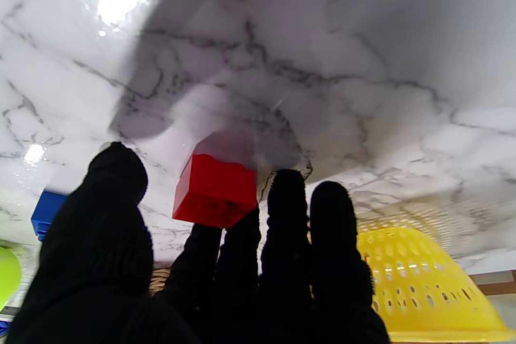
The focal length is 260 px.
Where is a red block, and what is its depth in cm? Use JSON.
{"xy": [216, 186], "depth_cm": 11.3}
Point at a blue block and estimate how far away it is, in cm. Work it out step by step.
Position in the image: (52, 199)
Opposite edges: (34, 231), (55, 193)
Size in pixels = √((55 - 34)² + (231 - 193)²) = 43 px
Physical size ≈ 2.5 cm
Depth = focal length · physical size / size in pixels = 260 · 2.5 / 43 = 15.1 cm
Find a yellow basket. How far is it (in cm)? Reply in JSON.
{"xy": [431, 304], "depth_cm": 13.5}
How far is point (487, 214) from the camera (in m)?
0.17
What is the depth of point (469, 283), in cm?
14.9
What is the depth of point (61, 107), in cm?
10.1
